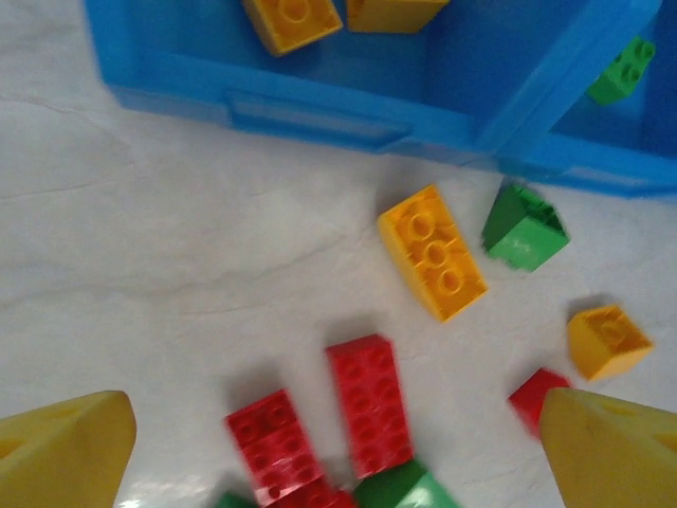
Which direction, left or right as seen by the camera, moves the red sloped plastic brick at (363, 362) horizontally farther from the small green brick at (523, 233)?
Left
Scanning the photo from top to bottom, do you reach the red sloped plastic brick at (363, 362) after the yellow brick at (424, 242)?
Yes
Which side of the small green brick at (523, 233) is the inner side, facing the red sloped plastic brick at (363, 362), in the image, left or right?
Left
